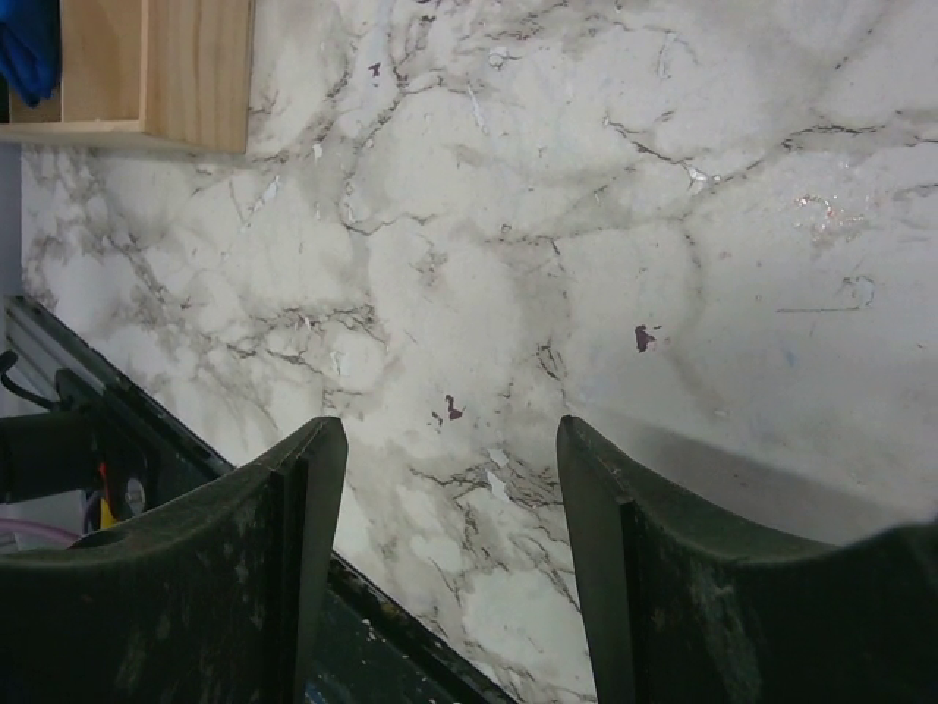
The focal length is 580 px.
Should the end effector go left or right so it's aligned with the blue cloth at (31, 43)?
1: left
2: right
Answer: 1
By how much should the gripper move forward to bring its tips level with the blue cloth?
1: 0.243 m
2: 0.459 m
3: 0.868 m
4: 0.129 m
Answer: 1
